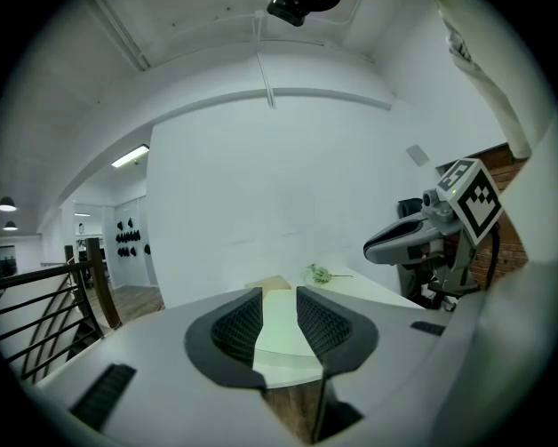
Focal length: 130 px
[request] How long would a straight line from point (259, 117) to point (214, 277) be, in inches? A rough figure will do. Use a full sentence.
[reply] The segment joining point (259, 117) and point (214, 277) has a length of 47 in.
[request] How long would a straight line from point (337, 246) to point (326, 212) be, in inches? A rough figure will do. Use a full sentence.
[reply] The segment joining point (337, 246) and point (326, 212) has a length of 9 in.
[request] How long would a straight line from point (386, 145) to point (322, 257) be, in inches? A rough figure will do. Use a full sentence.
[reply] The segment joining point (386, 145) and point (322, 257) has a length of 45 in.
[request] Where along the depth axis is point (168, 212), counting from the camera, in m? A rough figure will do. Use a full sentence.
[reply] In camera coordinates, point (168, 212) has a depth of 0.80 m.
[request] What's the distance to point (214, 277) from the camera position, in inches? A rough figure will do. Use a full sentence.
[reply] The distance from the camera to point (214, 277) is 32 in.
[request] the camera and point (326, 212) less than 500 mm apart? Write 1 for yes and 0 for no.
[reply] 0
